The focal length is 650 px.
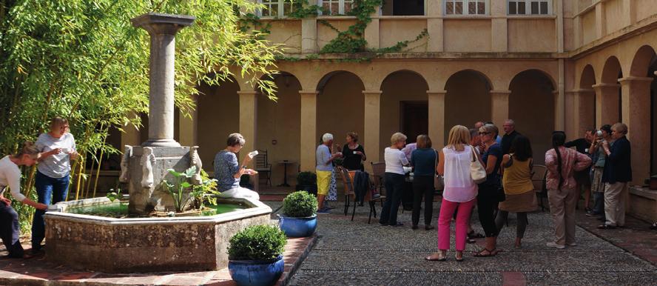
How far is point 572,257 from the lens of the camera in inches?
305

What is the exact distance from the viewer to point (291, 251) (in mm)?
7715

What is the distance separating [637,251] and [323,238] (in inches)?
161

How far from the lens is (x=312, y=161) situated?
1614 centimetres

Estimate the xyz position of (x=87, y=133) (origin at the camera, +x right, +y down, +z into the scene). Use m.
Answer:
(-3.43, -0.13, 9.20)

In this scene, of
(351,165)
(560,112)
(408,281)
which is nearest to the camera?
(408,281)

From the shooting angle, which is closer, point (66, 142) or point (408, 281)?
point (408, 281)

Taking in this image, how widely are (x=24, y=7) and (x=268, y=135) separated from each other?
1174cm

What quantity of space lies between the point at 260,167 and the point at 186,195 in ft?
36.7

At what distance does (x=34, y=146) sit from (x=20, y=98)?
122 centimetres

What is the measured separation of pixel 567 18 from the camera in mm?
15312

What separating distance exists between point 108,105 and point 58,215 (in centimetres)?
264

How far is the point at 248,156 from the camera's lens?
811 cm

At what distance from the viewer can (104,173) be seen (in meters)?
16.8

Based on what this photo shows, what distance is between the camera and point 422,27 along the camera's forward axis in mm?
15789

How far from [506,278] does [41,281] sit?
458 centimetres

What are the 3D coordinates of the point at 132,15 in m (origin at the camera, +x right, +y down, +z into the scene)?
(-2.56, -1.67, 8.47)

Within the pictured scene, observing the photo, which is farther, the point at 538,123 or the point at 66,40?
the point at 538,123

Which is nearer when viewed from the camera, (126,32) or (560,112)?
(126,32)

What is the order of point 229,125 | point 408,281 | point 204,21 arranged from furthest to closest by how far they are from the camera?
1. point 229,125
2. point 204,21
3. point 408,281

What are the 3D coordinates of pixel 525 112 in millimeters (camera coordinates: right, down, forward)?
(5498, -836, 18031)

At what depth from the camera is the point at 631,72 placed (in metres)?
11.9

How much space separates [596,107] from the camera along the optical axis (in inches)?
541
